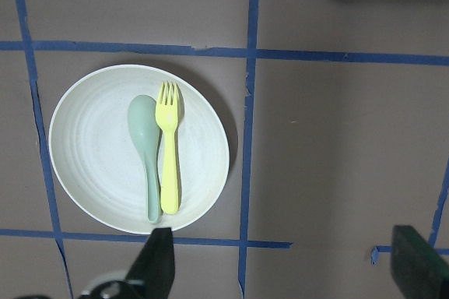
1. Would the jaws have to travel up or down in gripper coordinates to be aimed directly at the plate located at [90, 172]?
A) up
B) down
B
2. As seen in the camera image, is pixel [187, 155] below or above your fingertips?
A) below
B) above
B
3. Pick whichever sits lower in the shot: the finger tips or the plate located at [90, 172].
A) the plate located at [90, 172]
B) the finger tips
B
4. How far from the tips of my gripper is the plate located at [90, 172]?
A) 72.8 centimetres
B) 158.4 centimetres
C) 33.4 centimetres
C
